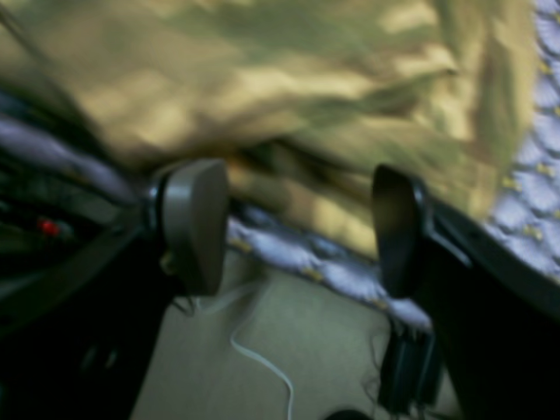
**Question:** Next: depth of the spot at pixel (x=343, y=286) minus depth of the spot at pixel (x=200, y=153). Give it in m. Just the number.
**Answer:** 0.029

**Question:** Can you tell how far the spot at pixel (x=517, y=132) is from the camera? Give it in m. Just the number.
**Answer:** 0.167

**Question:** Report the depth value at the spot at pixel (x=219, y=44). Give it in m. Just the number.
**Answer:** 0.146

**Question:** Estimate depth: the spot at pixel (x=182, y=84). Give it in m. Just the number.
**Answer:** 0.137

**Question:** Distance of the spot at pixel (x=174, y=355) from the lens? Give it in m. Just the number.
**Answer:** 0.848

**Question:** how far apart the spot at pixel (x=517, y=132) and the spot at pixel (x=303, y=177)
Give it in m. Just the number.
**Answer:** 0.124

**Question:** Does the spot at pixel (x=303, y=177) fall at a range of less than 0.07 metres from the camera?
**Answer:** No

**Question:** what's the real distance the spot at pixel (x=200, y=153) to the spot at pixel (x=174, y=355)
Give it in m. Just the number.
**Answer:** 0.852

